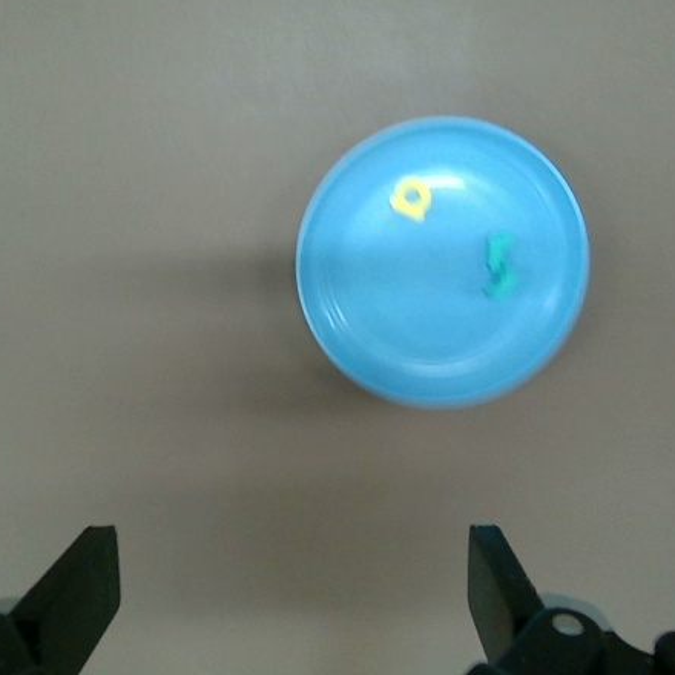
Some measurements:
(1) In the wrist view, how should the gripper be shifted to sit in line with the blue plate at (x=419, y=339)? Reply in plain English.
Solution: Needs 73 mm right and 20 mm up to point at the blue plate at (x=419, y=339).
(2) Please estimate how far the blue plate at (x=419, y=339) lies ahead of the gripper tips along its pointing axis. Tell me briefly.
Solution: 271 mm along the approach axis.
